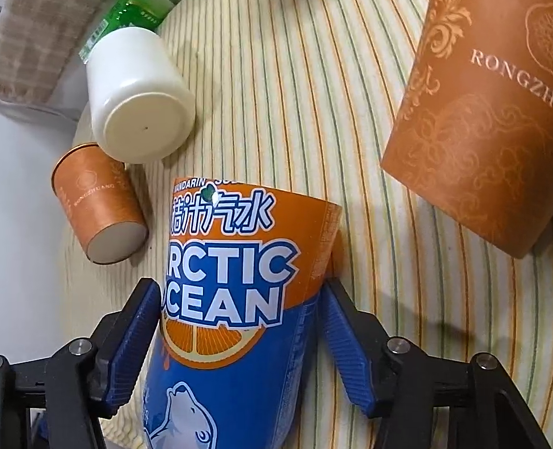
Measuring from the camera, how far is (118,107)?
155 mm

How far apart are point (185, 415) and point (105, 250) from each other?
159 millimetres

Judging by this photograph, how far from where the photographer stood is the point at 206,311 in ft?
0.296

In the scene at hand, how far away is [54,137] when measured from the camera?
18.04 inches

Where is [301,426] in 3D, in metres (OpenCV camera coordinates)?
(0.014, 0.095, 0.129)

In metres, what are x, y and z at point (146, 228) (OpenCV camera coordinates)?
(-0.096, 0.004, 0.223)

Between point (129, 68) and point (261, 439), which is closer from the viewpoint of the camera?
point (261, 439)

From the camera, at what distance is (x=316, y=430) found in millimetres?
124

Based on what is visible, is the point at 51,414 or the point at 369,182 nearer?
the point at 51,414

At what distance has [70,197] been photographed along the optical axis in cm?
20.3

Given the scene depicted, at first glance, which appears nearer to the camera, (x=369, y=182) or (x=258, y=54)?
(x=369, y=182)

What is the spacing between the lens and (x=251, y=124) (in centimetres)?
17.1

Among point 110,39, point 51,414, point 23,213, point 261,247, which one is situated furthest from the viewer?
point 23,213

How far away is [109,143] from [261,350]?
0.155 metres

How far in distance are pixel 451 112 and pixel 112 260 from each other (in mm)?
239

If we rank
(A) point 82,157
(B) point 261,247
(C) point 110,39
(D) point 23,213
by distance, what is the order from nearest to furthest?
(B) point 261,247 → (C) point 110,39 → (A) point 82,157 → (D) point 23,213

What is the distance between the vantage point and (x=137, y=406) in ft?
0.718

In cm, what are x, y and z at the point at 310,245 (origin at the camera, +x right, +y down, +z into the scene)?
(1.1, 0.6, 9.8)

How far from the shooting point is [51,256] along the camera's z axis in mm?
432

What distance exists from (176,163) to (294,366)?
162 millimetres

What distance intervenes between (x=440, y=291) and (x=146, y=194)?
0.214 meters

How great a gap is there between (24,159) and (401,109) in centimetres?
57.2

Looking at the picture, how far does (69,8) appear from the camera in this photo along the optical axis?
0.255 metres
